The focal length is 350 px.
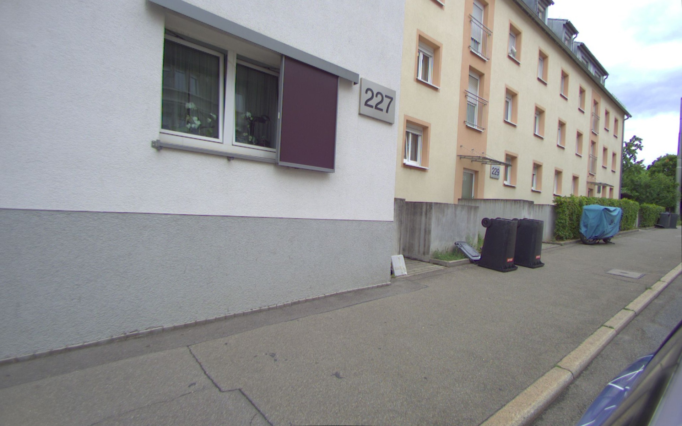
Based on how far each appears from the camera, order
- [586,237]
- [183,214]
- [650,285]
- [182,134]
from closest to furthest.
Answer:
1. [183,214]
2. [182,134]
3. [650,285]
4. [586,237]

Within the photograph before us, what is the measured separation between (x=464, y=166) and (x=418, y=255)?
6288 mm

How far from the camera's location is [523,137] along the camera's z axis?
15.8m

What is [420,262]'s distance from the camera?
24.2 ft

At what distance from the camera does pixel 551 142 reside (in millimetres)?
17935

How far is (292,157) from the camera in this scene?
4.24m

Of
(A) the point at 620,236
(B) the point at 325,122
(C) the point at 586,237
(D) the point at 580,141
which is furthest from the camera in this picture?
(D) the point at 580,141

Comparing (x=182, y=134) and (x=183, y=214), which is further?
(x=182, y=134)

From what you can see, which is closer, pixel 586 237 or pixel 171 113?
pixel 171 113

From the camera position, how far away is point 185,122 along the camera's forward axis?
169 inches

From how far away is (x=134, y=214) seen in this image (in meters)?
3.27

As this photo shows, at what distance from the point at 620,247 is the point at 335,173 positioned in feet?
36.8

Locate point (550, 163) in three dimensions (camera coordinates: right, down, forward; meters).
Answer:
(10.89, -2.23, 17.93)

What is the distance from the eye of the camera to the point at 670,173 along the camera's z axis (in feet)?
101

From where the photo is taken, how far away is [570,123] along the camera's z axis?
19688 mm

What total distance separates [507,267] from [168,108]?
6639mm

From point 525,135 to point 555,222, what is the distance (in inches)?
211

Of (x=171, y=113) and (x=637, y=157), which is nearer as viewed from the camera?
(x=171, y=113)

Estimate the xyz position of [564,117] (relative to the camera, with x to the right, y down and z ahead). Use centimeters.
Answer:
(1239, -478, 1913)

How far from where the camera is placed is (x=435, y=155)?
11483mm

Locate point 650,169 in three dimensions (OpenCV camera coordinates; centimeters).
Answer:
(2897, -349, 3254)

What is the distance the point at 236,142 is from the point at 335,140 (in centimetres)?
129

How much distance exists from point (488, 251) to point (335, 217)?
4.09 meters
